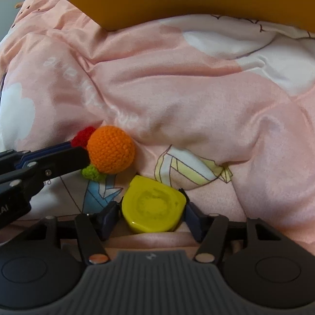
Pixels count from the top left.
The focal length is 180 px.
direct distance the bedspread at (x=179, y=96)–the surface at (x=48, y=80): 0.136 m.
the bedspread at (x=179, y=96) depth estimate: 0.134 m.
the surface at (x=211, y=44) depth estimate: 0.134 m.
